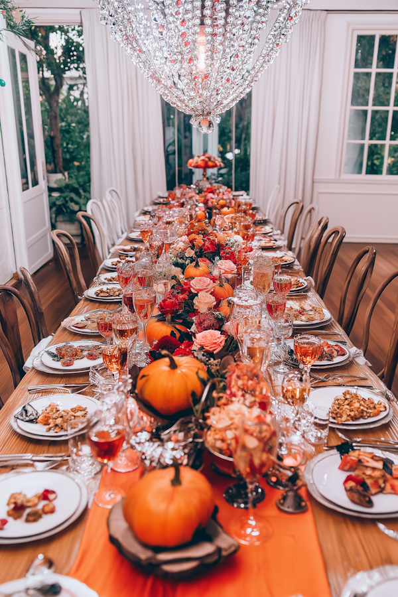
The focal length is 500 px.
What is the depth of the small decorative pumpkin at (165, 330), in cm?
147.6
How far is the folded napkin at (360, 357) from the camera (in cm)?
166.9
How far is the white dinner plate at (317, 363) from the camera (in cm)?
159.8
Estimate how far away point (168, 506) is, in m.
0.797
